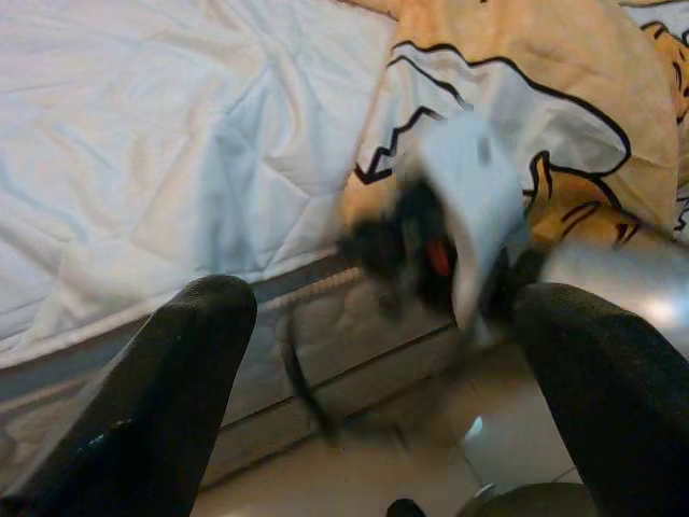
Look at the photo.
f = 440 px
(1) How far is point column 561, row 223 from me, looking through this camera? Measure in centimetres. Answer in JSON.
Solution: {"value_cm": 41.7}
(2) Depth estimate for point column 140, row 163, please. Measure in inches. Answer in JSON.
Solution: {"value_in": 11.3}
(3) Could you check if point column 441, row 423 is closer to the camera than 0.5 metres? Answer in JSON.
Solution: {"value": false}
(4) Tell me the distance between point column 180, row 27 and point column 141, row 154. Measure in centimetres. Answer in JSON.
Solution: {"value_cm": 15.0}
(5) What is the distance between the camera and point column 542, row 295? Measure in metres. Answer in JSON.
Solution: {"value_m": 0.092}
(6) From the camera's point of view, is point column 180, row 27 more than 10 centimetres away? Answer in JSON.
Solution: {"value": true}
